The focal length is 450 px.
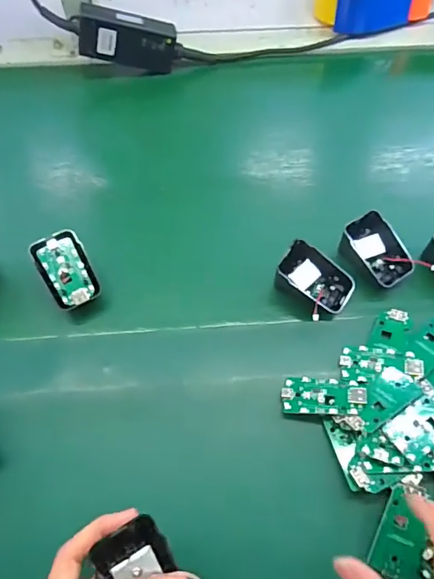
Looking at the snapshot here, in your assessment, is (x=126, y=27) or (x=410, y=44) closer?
(x=126, y=27)

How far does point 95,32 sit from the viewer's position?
545 millimetres

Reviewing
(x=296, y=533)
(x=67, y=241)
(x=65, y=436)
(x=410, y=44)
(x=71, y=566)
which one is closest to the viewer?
(x=71, y=566)

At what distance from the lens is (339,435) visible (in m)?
0.347

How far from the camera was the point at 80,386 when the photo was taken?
0.370 metres

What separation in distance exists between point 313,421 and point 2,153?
470mm

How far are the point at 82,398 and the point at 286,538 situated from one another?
19.2 centimetres

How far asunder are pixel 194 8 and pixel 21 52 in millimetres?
261

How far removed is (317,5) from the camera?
0.651 m

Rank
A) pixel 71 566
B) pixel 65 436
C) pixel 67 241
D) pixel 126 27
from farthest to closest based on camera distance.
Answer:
pixel 126 27, pixel 67 241, pixel 65 436, pixel 71 566

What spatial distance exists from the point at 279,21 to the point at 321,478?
0.607 meters

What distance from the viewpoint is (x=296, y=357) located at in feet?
1.278

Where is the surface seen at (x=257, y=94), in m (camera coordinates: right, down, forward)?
(0.060, -0.285, 0.671)

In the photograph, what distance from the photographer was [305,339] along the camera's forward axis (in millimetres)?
396

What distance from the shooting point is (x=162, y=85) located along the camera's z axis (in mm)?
633

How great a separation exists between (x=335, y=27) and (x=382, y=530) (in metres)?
0.631

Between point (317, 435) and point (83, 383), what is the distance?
0.196 meters

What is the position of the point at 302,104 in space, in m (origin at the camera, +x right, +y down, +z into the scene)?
(0.131, -0.282, 0.697)

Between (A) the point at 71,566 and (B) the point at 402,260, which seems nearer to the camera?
(A) the point at 71,566

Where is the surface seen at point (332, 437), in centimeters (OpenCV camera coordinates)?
(9.1, 11.6, 34.8)

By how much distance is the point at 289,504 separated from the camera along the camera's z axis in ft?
1.102

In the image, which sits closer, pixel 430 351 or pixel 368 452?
pixel 368 452

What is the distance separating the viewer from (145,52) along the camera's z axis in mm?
570
